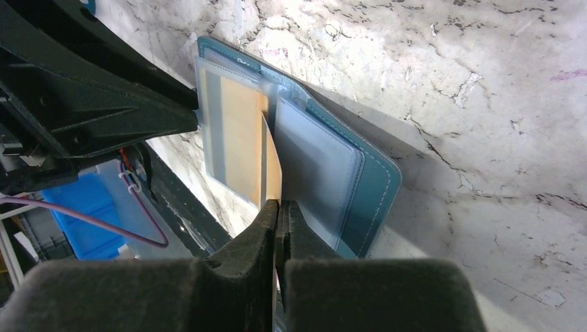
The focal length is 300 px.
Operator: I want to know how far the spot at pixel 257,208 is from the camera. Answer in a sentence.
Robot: Looking through the camera, the spot at pixel 257,208 is about 21.2 centimeters away.
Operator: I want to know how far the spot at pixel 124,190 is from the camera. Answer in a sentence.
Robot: Looking through the camera, the spot at pixel 124,190 is about 58.8 centimeters away.
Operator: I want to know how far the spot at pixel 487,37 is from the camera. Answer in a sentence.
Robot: Looking through the camera, the spot at pixel 487,37 is about 8.9 centimeters away.
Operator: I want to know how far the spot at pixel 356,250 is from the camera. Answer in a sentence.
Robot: Looking through the camera, the spot at pixel 356,250 is about 14.8 centimeters away.
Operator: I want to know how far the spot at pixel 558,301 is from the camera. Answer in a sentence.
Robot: Looking through the camera, the spot at pixel 558,301 is about 10.4 centimeters away.
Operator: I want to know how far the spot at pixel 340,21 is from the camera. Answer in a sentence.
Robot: Looking through the camera, the spot at pixel 340,21 is about 12.2 centimeters away.
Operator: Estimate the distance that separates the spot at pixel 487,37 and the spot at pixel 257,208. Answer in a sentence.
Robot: The Euclidean distance from the spot at pixel 487,37 to the spot at pixel 257,208 measures 16.4 centimeters.
